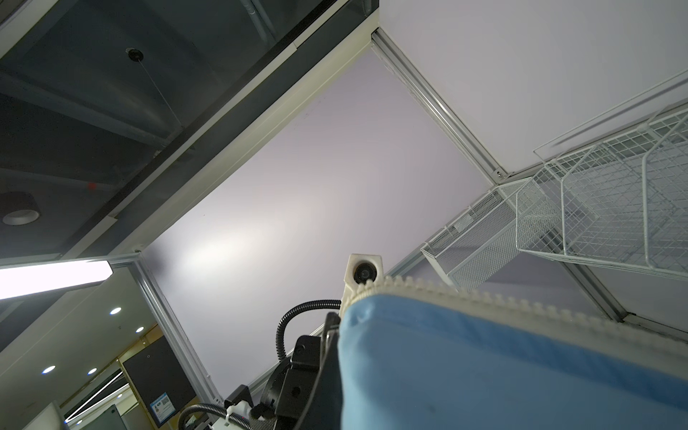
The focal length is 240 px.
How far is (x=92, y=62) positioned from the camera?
183.6cm

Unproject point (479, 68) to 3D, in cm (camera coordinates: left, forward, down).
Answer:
(-27.4, 50.0, -26.8)

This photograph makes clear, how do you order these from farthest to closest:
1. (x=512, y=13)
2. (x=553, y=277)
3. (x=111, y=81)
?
(x=111, y=81), (x=553, y=277), (x=512, y=13)

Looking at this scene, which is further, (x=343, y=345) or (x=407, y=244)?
(x=407, y=244)

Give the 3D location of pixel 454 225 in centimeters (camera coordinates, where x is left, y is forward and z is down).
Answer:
(-28.7, 64.9, 4.6)

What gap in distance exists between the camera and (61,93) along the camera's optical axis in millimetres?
1639

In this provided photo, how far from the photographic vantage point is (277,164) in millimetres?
769

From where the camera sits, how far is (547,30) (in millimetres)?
347

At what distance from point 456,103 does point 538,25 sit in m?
0.282

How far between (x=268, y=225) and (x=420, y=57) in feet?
2.049

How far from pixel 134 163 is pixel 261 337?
2.421 m

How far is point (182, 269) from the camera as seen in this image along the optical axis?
30.70 inches

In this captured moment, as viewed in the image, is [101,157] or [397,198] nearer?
[397,198]

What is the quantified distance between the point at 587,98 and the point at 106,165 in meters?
2.968

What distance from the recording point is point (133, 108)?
208.2 centimetres

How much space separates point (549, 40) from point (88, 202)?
9.552 ft

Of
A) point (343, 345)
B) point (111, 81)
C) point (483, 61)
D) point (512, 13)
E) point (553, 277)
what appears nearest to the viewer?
point (343, 345)

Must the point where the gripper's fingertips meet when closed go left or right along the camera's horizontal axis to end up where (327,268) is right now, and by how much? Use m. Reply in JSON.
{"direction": "left", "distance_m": 0.057}

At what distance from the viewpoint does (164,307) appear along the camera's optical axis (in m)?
0.761

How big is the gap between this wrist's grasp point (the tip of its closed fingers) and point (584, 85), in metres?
0.474

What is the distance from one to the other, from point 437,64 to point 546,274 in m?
0.587

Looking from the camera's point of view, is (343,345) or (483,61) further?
(483,61)

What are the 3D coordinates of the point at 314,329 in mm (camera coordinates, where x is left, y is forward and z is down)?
(97, 697, 330)

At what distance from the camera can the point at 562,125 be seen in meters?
0.412

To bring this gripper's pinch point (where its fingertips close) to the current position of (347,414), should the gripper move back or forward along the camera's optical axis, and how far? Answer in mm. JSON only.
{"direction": "back", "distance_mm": 33}

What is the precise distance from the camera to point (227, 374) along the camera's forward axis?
72.6cm

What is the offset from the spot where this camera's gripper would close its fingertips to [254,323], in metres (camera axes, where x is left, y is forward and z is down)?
(0.279, 0.635, 0.280)
